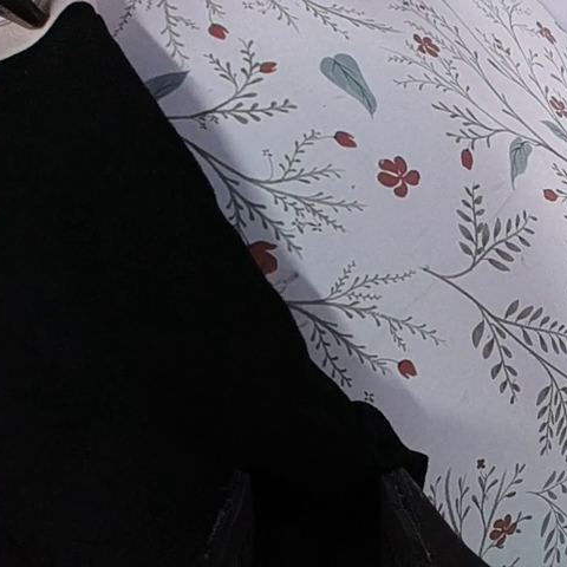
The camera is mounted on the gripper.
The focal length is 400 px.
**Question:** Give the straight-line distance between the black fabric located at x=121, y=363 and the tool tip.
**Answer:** 6 cm

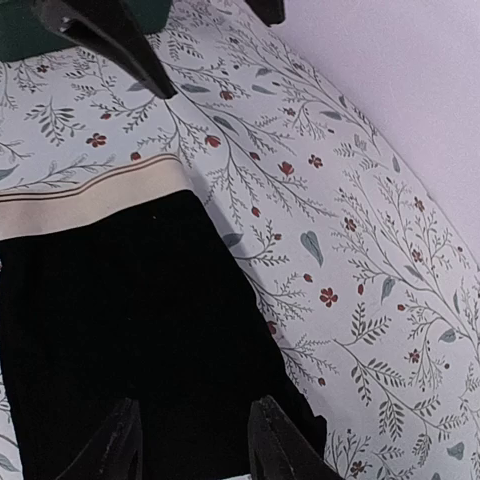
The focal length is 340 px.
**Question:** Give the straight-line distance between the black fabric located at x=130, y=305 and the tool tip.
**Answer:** 13 cm

